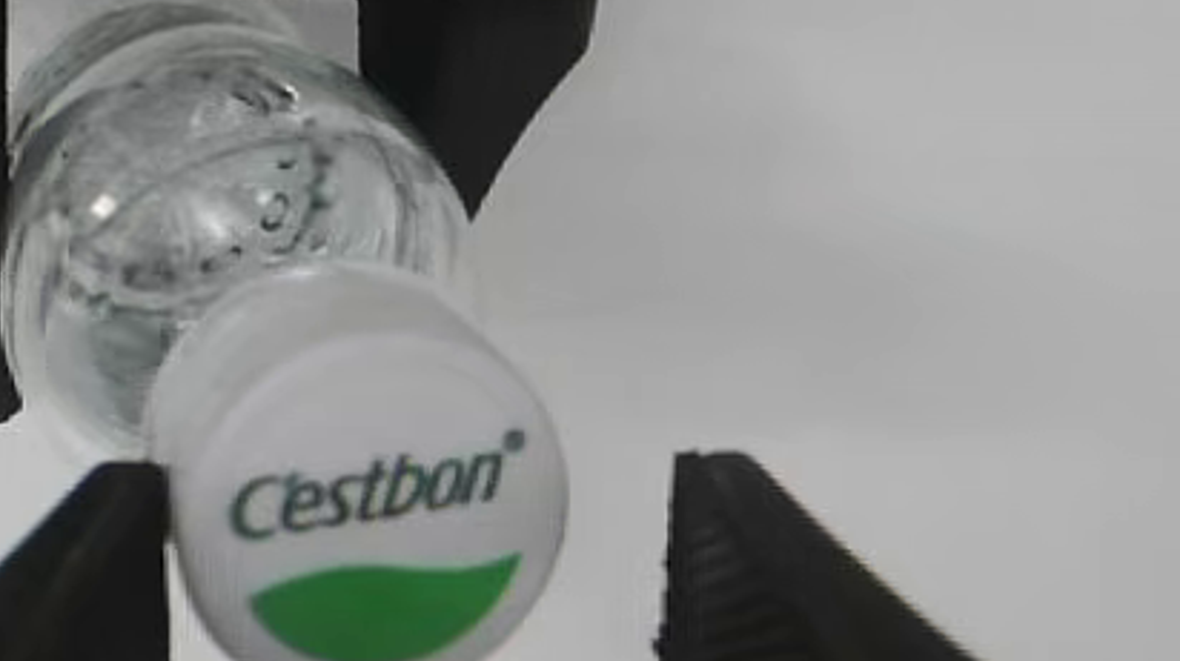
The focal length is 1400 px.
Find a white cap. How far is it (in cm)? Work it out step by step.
Position in the image: (368, 485)
Edge pixels: (172, 528), (553, 426)
Span in pixels = √((553 − 172)² + (528 − 426)²) = 394 px
True span ≈ 2.9 cm
Depth = focal length × true span / span in pixels = 1400 × 2.9 / 394 = 10.3 cm
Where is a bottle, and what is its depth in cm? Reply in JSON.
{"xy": [210, 247], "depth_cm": 15.0}
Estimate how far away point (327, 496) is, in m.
0.10
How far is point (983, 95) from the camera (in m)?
0.30
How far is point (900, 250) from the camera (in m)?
0.31
